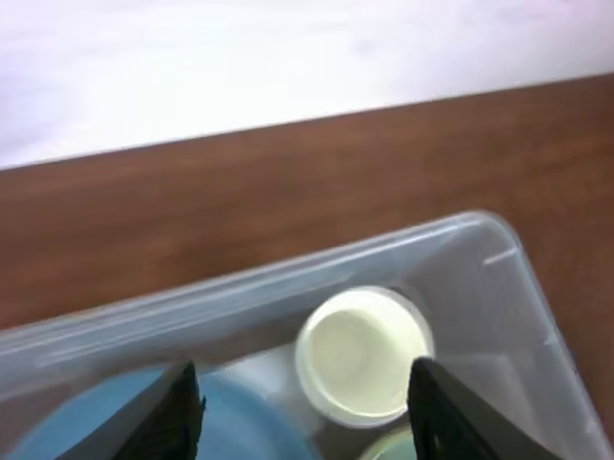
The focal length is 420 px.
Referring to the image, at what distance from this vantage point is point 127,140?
0.38 metres

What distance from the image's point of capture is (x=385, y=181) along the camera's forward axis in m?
0.42

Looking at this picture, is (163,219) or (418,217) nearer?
(163,219)

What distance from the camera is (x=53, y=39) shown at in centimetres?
26.1

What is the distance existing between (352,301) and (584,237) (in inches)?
12.89

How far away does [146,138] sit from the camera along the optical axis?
1.249ft

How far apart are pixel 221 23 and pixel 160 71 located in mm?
61

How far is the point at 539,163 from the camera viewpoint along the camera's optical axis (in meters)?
0.45

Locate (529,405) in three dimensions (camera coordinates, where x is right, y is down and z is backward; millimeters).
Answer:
(144, 113, -268)

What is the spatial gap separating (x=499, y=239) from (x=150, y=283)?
27.0 centimetres

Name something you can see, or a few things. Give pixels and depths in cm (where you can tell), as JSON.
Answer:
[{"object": "large clear rectangular plastic container", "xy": [502, 275]}, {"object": "small cream round cup", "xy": [362, 354], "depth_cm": 24.2}]

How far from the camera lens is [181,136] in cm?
39.4

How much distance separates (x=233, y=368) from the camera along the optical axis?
335 millimetres

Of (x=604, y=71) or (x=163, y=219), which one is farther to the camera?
(x=604, y=71)

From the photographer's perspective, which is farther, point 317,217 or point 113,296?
point 317,217

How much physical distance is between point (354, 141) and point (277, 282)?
0.23 meters

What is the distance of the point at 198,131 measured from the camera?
1.287 ft

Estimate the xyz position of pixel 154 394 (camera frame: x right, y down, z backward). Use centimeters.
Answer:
(-2.7, 2.9, -7.4)
